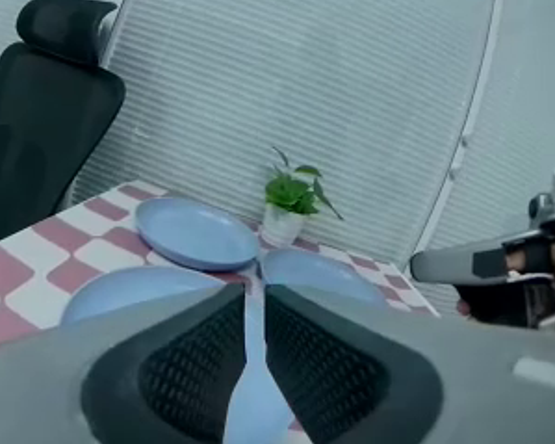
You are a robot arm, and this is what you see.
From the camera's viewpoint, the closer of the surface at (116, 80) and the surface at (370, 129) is the surface at (116, 80).
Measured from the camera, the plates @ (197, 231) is 22.7 in away.
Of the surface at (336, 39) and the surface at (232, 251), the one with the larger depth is the surface at (336, 39).
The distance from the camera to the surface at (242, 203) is 31.3 in.
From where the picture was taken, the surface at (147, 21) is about 23.5 in away.
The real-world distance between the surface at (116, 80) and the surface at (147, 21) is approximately 10.1 in.
